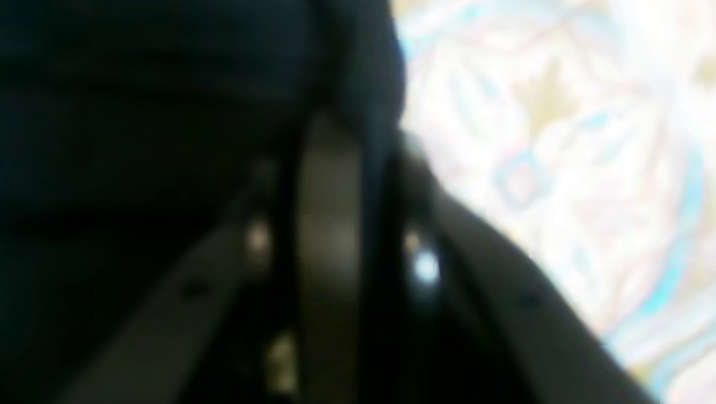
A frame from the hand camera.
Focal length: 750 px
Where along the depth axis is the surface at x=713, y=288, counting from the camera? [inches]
7.1 in
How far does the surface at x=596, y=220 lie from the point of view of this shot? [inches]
7.2 in
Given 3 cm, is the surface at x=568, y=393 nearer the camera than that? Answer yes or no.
No
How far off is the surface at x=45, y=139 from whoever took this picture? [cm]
16.0 cm
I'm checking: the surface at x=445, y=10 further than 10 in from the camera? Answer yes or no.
No
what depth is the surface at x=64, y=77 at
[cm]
16.1 cm
